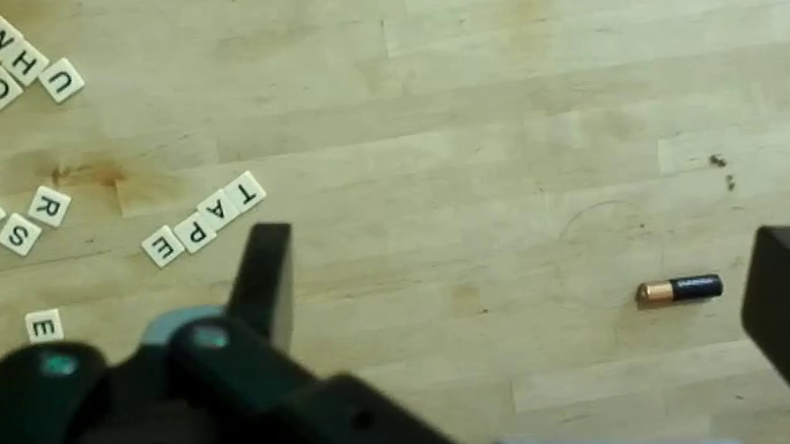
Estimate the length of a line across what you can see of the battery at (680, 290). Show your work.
True size ≈ 5.3 cm
Endpoints: (635, 296), (722, 285)
Apparent size = √((722 - 635)² + (296 - 285)²) = 88 px
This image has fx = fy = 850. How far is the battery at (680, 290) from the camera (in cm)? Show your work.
Depth = focal length · true size / apparent size = 850 · 5.3 / 88 = 51.2 cm
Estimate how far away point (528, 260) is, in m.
0.521
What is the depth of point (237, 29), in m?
0.480
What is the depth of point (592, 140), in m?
0.511
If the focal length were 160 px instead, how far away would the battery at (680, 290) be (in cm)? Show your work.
Depth = focal length · true size / apparent size = 160 · 5.3 / 88 = 9.6 cm
